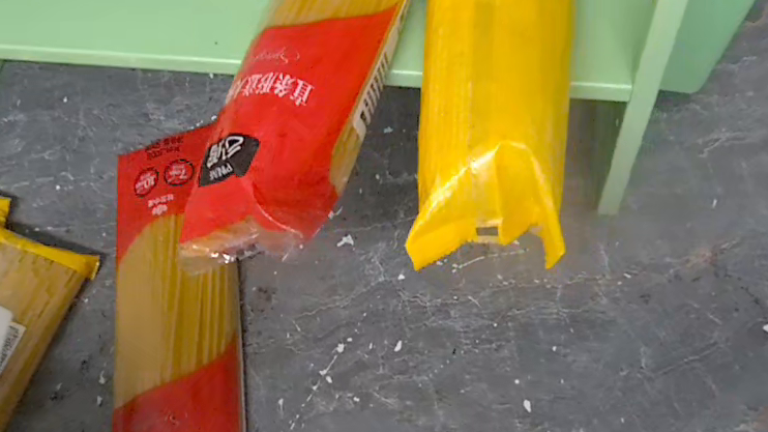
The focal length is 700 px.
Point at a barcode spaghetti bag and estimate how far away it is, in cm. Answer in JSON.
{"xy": [290, 131], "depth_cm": 31.1}
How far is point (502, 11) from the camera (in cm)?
32.7
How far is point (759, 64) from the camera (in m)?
0.503
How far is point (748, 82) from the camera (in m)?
0.498
